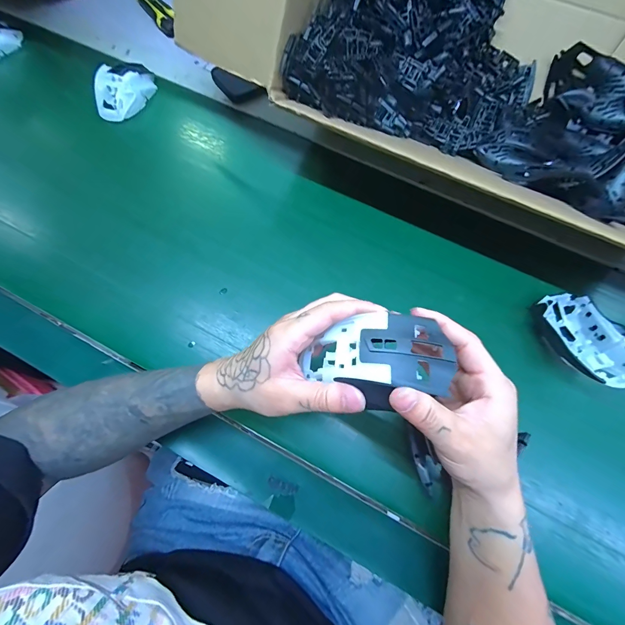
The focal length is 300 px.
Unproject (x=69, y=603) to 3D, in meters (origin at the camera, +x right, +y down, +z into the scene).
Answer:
(-0.158, 0.190, 0.194)

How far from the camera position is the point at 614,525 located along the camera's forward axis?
0.982 feet

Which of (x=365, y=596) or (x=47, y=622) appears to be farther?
(x=365, y=596)

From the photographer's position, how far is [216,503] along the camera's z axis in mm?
406

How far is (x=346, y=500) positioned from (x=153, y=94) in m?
0.644

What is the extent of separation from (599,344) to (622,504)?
164 mm

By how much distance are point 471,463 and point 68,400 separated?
0.323 meters

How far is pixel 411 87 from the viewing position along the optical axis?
1.179 feet

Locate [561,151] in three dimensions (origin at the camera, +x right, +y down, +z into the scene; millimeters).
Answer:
(291, -189, 348)

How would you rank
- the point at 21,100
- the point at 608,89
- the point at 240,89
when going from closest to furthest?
the point at 608,89
the point at 240,89
the point at 21,100

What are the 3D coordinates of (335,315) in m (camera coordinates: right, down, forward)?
(0.017, 0.002, 0.221)

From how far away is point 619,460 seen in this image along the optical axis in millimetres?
316

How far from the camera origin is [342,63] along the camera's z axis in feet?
1.070

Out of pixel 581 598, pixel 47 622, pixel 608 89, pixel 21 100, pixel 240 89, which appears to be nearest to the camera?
pixel 47 622

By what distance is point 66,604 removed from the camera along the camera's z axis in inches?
7.59

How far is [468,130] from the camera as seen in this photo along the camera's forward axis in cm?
39.4

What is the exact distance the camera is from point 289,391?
21.4 centimetres

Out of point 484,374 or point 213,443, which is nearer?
point 484,374

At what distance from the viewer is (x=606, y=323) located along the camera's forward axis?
336mm

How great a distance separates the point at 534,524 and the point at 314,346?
0.293m

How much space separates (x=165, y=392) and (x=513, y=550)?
28.5cm

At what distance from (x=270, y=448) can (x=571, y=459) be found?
323 millimetres
